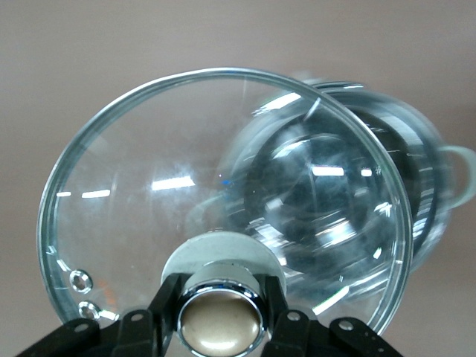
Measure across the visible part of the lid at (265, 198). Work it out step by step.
Physical span ≈ 24.0 cm
Edge pixels: (43, 195), (406, 201)
Span in the image = √((406 - 43)² + (201 - 195)²) = 363 px
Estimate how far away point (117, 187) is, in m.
0.212
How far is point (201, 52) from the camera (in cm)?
38.3
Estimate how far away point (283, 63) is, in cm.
38.2
